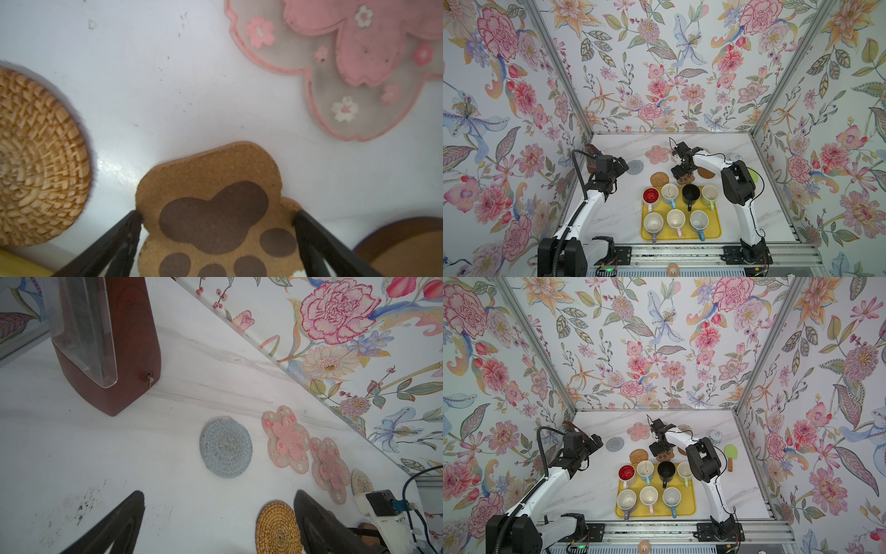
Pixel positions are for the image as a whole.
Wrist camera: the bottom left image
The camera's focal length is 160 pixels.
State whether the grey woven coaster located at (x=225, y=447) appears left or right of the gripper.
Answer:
right
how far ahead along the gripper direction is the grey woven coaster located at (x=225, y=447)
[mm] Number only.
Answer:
168
